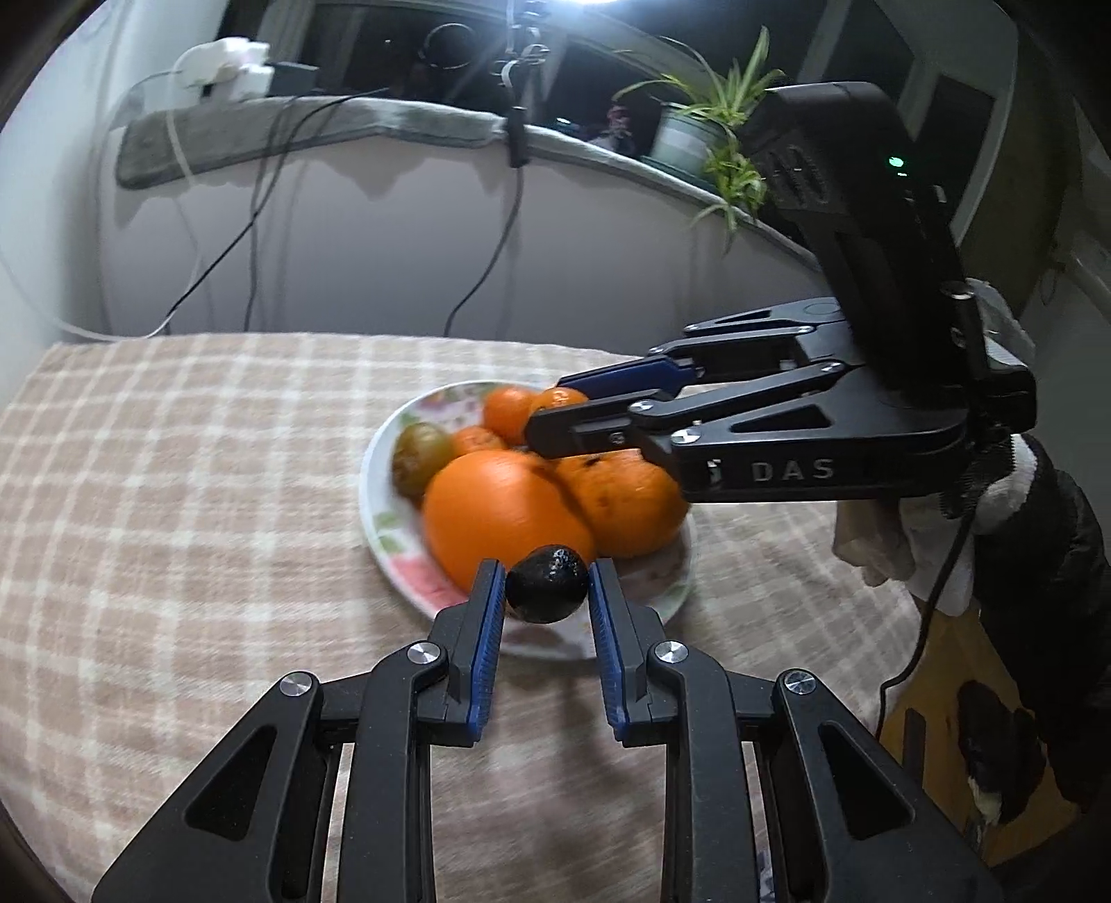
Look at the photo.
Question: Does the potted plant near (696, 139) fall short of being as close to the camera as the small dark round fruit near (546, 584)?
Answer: Yes

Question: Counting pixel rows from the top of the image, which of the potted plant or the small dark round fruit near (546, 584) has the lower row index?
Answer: The potted plant

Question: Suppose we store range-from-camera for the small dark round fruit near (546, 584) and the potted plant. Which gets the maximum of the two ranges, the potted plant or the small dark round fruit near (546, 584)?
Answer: The potted plant

